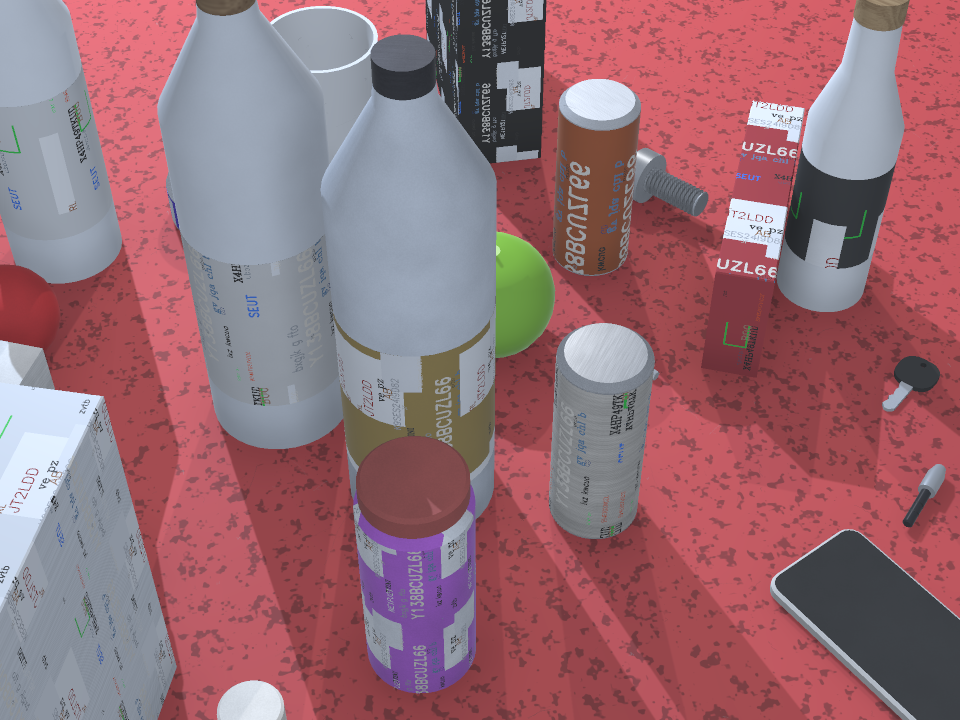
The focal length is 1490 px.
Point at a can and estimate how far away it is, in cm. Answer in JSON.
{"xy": [595, 176], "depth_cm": 97.0}
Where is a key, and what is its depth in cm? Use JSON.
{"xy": [911, 379], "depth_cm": 96.4}
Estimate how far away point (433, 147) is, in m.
0.702
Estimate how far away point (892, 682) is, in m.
0.802
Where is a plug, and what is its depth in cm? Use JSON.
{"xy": [925, 492], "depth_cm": 89.3}
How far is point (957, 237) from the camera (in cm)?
106.6
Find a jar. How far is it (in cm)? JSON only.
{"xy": [417, 562], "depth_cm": 71.6}
